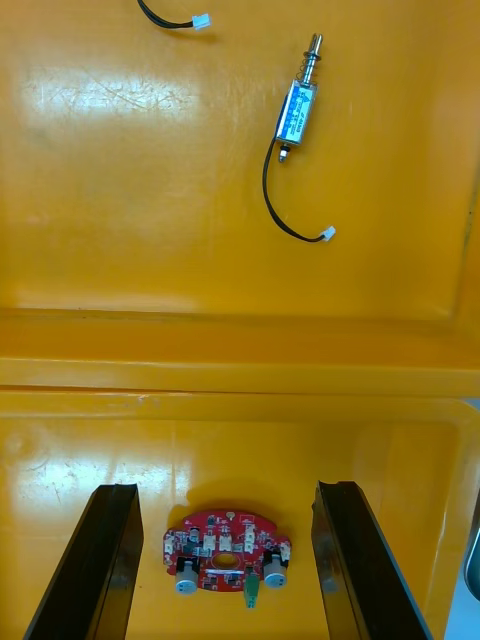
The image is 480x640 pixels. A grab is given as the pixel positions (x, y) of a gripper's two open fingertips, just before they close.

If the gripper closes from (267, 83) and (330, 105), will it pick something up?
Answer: Yes

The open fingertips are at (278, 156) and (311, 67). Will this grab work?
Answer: No

